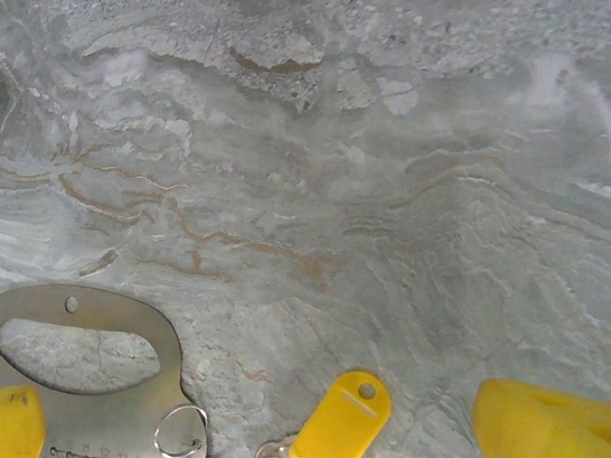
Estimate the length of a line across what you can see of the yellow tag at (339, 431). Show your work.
Actual span ≈ 2.2 cm
Opposite edges: (313, 412), (365, 449)
Span in the image = √((365 - 313)² + (449 - 412)²) = 64 px
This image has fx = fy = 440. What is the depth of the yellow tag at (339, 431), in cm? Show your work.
Depth = focal length · actual span / span in the image = 440 · 2.2 / 64 = 15.1 cm
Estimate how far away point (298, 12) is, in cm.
17.2
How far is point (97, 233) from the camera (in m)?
0.206
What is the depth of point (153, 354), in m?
0.193
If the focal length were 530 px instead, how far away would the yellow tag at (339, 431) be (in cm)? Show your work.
Depth = focal length · actual span / span in the image = 530 · 2.2 / 64 = 18.2 cm
